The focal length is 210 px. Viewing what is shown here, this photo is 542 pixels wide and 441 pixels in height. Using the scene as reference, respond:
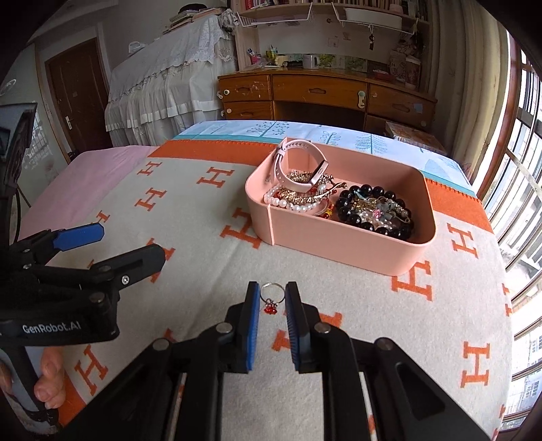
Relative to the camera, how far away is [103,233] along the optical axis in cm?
16.2

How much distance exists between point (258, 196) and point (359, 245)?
11.2cm

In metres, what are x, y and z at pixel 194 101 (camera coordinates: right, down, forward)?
(-0.477, -0.807, 1.022)

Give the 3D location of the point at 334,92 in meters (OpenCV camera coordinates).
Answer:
(0.302, -0.677, 0.798)

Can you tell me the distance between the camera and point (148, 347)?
0.197 ft

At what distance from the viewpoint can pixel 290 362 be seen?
0.416ft

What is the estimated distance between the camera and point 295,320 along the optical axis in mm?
86

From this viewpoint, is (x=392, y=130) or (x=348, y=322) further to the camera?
(x=392, y=130)

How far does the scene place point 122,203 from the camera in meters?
0.276

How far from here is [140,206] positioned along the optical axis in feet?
0.859

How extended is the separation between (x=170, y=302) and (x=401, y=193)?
282 millimetres

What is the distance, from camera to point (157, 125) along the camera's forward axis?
1.221 meters

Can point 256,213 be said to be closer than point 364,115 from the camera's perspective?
Yes

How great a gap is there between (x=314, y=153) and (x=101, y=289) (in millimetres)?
246

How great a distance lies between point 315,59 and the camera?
799mm

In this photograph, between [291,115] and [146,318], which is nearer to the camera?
[146,318]

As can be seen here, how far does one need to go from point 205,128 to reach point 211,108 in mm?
895
